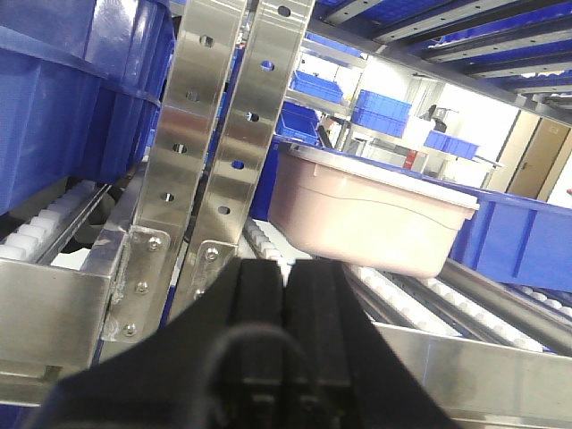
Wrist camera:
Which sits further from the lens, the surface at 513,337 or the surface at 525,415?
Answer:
The surface at 513,337.
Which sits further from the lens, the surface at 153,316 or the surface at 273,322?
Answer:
The surface at 153,316.
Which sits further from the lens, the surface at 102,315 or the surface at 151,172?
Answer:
The surface at 151,172.
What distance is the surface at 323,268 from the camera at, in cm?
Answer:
About 10.6 centimetres.
